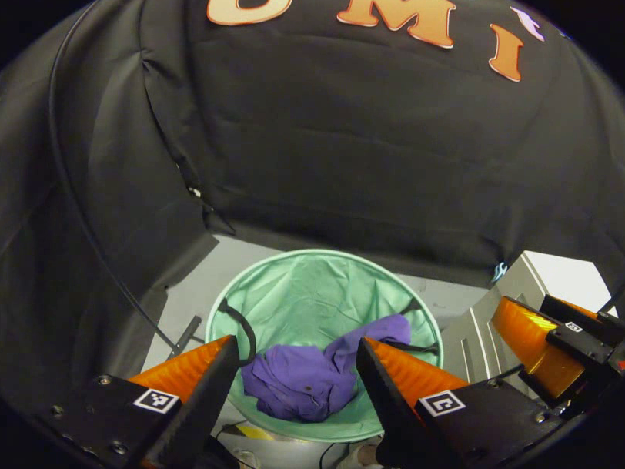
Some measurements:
Straight-line distance, the round mint-green fabric laundry hamper @ <319, 286> to the black strap handle @ <242, 328>: 19.3 cm.
Measured in 3D, the distance from pixel <302, 390> to pixel <325, 314> is 20.4 cm.
Seen from the camera, the round mint-green fabric laundry hamper @ <319, 286> lies at a depth of 48.2 cm.
Measured from the camera, pixel <351, 88> sits behind the black strap handle @ <242, 328> by 27.3 cm.
Measured point to point, pixel <365, 134> and pixel <276, 195> are 40.8 cm apart.
From the viewpoint of this photo, pixel <286, 385> is 39.9 cm away.
Measured in 3D, the distance from pixel <286, 385> to pixel <450, 296> is 83.7 cm.
